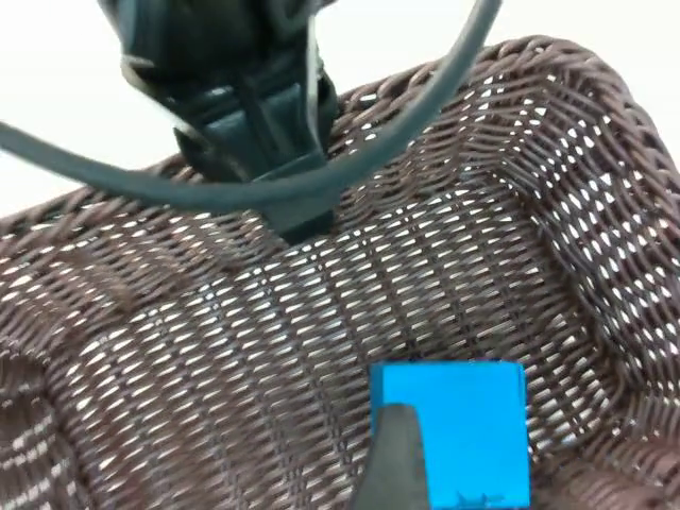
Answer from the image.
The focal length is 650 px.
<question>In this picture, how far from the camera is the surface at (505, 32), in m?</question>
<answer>I'd say 0.441 metres.</answer>
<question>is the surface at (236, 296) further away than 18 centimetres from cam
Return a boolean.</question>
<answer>true</answer>
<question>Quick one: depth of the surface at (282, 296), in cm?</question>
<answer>Estimated at 36.6 centimetres.</answer>
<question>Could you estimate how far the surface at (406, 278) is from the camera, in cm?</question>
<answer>About 37.4 centimetres from the camera.</answer>
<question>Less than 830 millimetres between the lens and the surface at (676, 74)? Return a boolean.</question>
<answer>true</answer>
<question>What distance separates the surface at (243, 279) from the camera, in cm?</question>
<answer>Somewhere near 36.7 centimetres.</answer>
